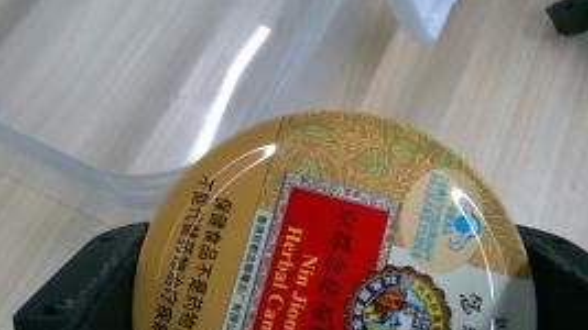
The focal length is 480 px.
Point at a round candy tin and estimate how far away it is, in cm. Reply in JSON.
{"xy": [335, 300], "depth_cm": 7.8}
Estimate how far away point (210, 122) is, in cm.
24.7
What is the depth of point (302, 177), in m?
0.080
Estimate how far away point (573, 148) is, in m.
0.246
